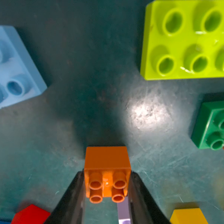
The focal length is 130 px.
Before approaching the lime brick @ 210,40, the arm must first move 4.8 centimeters right and 8.8 centimeters up.
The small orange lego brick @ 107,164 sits 2.0 centimeters from the gripper's fingertips.
